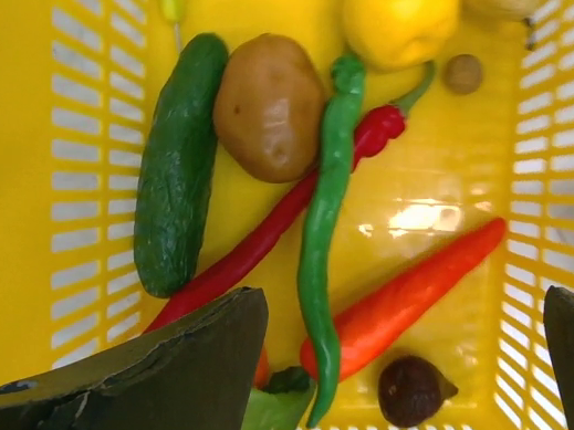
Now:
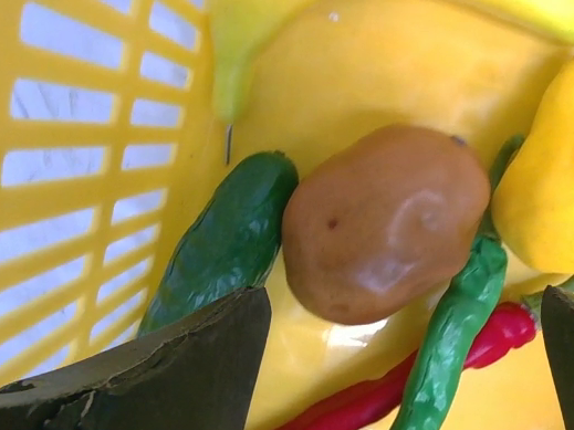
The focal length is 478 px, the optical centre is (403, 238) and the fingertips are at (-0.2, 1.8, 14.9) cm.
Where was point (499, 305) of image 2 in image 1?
[373, 107]
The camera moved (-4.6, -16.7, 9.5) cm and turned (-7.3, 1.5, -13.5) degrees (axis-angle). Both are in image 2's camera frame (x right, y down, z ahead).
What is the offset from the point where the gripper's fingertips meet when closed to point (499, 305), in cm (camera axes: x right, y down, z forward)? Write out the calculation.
Match in image 1: (373, 107)
Lens distortion: small
Without the rotation = (373, 107) rotated by (7.3, -1.5, 13.5) degrees = (399, 34)
Disparity in y = 34 - 305 = -271 px
Pixels from centre = 34 - 238 = -204 px
Depth = (focal length * move down - pixels from centre * move ahead) / disparity = (478 * (-16.7) - (-204) * 9.5) / (-271) = (-7982.6 - (-1938)) / (-271) = -6044.6 / (-271) = 22.3 cm
Right of the camera = (x - centre x) * depth / focal length = (499 - 403) * 22.3 / 478 = 4.5 cm
Down from the camera = (y - centre y) * depth / focal length = (305 - 238) * 22.3 / 478 = 3.1 cm
From the fingertips = (right, down, depth) - fingertips = (4.5, 3.1, 22.3) - (-0.2, 1.8, 14.9) = (4.7, 1.3, 7.4) cm
Between the fingers? no
